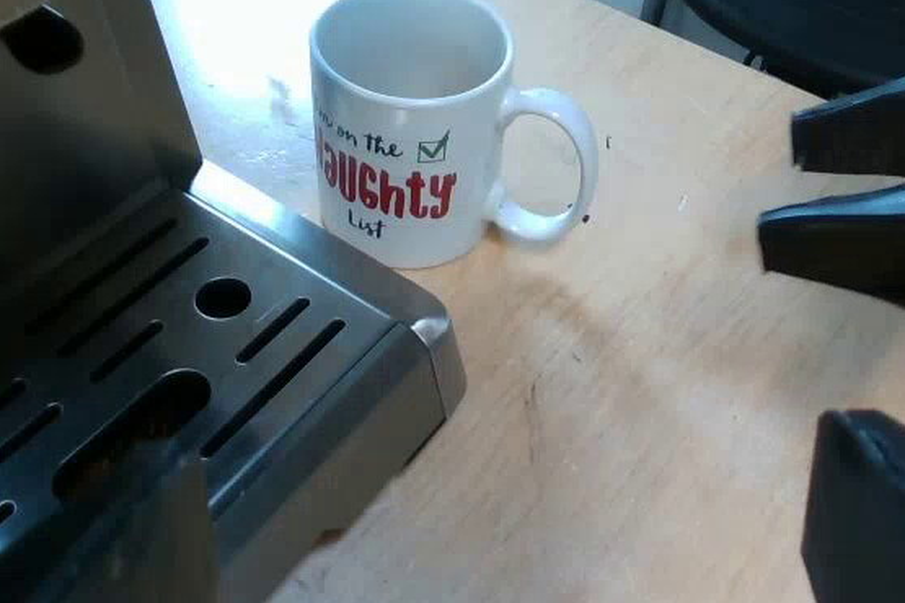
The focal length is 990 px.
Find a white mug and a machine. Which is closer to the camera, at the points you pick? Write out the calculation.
White mug: pixel (411, 124), depth ≈ 36.9 cm
Machine: pixel (44, 189), depth ≈ 32.8 cm
Compare the depths: 32.8 < 36.9
Closer to the camera: machine
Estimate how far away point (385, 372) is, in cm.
33.0
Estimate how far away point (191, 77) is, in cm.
51.1
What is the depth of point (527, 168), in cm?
48.7
